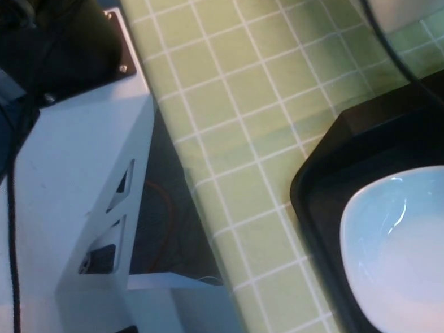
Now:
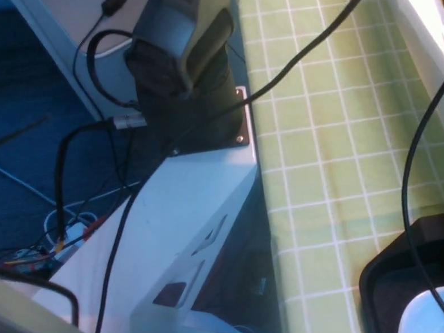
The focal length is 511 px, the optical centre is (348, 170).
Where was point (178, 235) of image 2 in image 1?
[82, 193]
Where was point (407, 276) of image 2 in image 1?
[343, 177]
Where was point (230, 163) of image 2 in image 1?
[119, 99]
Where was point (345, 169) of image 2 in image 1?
[253, 77]
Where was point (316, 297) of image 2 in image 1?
[247, 223]
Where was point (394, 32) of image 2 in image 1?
out of view
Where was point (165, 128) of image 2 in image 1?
[28, 73]
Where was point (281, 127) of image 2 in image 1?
[168, 45]
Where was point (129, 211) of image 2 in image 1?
[13, 182]
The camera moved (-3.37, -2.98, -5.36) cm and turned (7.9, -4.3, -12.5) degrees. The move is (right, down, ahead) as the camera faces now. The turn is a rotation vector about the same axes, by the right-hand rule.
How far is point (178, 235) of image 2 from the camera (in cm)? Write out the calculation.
Match in image 1: (82, 193)
Lens distortion: small
Without the rotation = (82, 193) rotated by (-7.9, 4.3, 12.5) degrees = (121, 209)
Parallax in x = 121 - 178 = -57 px
Pixels from centre = 121 - 348 = -227 px
Depth = (focal length · move right - pixels from centre · move ahead) / parallax = (511 · (-3.37) - (-227) · (-5.36)) / (-57) = (-1722.07 - 1216.72) / (-57) = -2938.79 / (-57) = 51.6 cm
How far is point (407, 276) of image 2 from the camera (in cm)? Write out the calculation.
Match in image 1: (343, 177)
Lens distortion: small
Without the rotation = (343, 177) rotated by (-7.9, 4.3, 12.5) degrees = (372, 251)
Parallax in x = 372 - 407 = -35 px
Pixels from centre = 372 - 348 = 24 px
Depth = (focal length · move right - pixels from centre · move ahead) / parallax = (511 · (-3.37) - 24 · (-5.36)) / (-35) = (-1722.07 - (-128.64)) / (-35) = -1593.43 / (-35) = 45.5 cm
